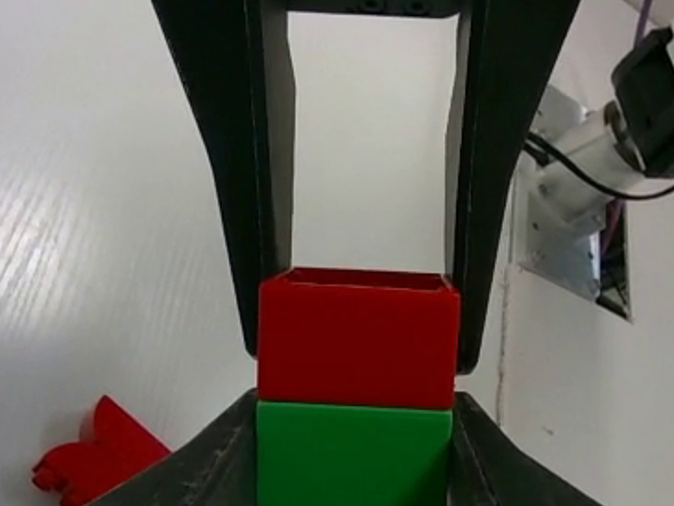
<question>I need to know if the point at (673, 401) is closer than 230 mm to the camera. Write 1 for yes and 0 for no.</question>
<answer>0</answer>
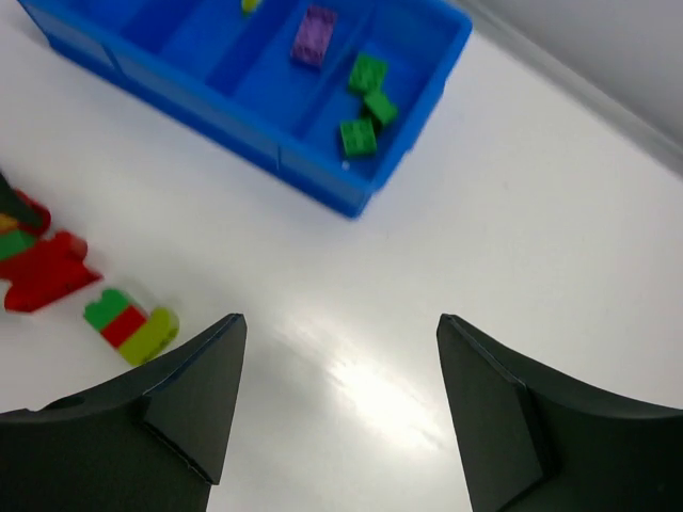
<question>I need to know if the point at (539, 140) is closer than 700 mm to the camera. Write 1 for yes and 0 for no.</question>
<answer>1</answer>
